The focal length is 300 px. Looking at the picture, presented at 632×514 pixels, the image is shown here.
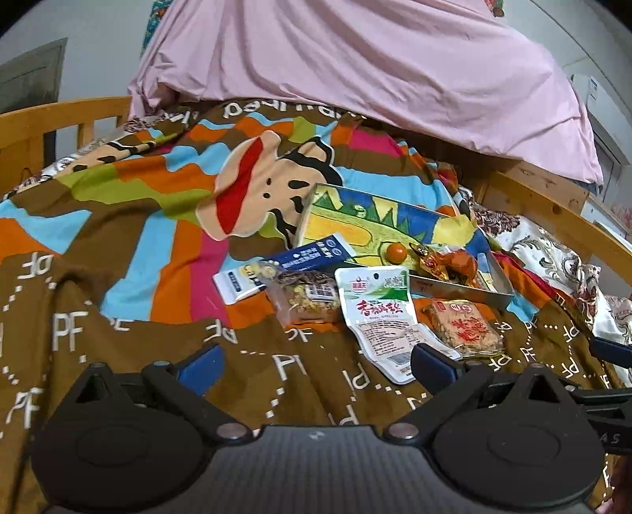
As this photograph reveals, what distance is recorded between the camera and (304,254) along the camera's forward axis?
356 mm

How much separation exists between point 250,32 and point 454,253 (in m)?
0.85

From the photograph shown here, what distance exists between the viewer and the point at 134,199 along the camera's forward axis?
0.32 metres

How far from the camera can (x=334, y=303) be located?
0.990 feet

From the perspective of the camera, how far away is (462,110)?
64.8cm

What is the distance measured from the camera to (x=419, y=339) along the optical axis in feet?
0.97

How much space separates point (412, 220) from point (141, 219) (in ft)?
1.59

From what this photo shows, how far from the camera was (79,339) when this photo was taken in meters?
0.14

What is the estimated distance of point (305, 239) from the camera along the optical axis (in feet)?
1.50

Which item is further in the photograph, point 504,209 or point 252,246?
point 504,209

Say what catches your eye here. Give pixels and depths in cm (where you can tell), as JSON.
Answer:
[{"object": "square rice cracker pack", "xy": [464, 325], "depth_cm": 31.7}, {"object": "open metal tin", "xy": [458, 290], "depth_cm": 37.8}, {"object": "brown patterned blanket", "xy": [118, 336], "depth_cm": 17.8}, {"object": "small orange fruit", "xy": [396, 251], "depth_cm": 43.9}, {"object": "white-green snack pouch", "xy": [381, 316], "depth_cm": 31.1}, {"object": "clear nut bar pack", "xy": [304, 297]}]

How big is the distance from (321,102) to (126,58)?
0.87 m

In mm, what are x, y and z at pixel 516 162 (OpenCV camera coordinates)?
(590, -336, 680)

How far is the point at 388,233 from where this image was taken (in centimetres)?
52.4

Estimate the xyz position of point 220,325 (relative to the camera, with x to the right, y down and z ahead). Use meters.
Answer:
(-0.082, 0.043, 0.235)

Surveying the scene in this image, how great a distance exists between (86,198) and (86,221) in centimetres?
8.3

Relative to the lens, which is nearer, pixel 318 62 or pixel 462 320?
pixel 462 320

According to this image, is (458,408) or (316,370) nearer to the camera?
(458,408)
